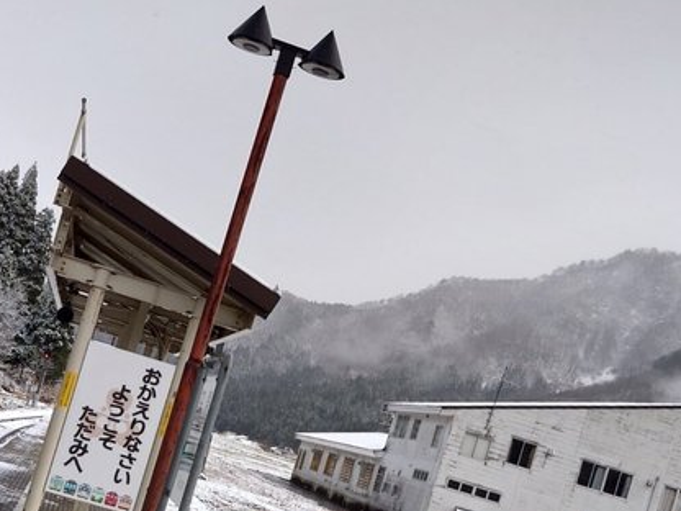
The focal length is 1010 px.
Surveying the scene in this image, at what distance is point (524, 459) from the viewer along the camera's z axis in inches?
1491

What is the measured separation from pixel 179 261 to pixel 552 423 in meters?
29.5

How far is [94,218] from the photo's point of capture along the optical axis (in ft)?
39.1

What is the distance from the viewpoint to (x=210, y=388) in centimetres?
789

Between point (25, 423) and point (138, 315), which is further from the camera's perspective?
point (25, 423)

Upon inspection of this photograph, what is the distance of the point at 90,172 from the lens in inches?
435

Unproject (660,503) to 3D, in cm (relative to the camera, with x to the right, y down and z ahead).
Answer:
(1204, 935, 3862)

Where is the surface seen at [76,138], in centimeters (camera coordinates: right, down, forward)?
(-288, -127, 1087)

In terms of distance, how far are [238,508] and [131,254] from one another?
16.3 m

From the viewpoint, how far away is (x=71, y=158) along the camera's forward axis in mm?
10934

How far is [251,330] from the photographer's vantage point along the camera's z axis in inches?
448

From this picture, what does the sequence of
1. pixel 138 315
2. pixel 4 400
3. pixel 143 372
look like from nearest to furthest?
1. pixel 143 372
2. pixel 138 315
3. pixel 4 400

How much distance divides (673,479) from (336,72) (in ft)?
112

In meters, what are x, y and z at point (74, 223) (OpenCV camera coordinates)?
(-3.40, -0.41, 12.76)

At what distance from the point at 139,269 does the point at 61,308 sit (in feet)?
8.71

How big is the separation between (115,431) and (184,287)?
197 cm

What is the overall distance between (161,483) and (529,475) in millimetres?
30952

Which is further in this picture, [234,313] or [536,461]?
[536,461]

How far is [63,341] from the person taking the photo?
6265 centimetres

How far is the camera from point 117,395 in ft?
36.2

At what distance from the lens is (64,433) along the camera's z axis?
1088cm

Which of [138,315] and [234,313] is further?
[138,315]

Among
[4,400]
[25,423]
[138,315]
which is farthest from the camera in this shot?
[4,400]
